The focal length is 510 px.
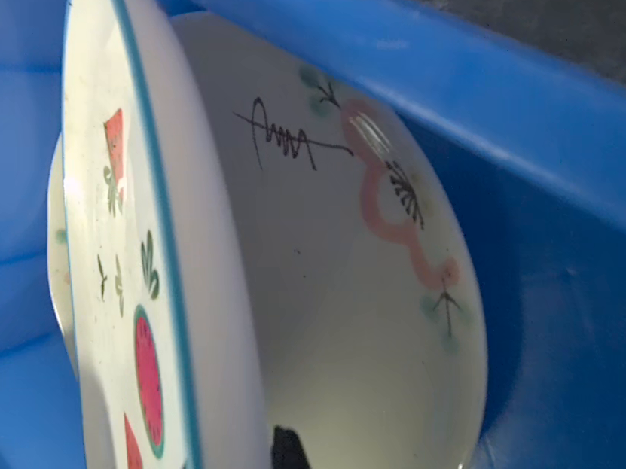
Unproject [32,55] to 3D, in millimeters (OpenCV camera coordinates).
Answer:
(-112, -67, 183)

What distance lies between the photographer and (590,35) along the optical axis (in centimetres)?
14.1

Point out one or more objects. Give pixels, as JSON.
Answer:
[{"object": "cream doodle plate", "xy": [362, 285]}]

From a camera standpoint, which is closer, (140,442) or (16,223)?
(140,442)

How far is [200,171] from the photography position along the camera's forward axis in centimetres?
6.8

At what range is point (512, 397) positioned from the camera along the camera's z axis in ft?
0.55

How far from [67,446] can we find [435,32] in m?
0.25

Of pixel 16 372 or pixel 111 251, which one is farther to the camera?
pixel 16 372

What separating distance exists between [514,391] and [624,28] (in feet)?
0.33

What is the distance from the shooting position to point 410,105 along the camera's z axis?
6.8 cm

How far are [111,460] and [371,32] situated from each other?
0.17 m

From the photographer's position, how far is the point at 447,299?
147mm

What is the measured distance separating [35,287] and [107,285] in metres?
0.12

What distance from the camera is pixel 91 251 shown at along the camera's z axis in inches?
7.40

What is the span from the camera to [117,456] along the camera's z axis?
0.572ft

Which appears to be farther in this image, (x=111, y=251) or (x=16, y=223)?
(x=16, y=223)

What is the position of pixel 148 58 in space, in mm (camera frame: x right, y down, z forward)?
(-25, -25, 73)

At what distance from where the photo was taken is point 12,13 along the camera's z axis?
168 millimetres
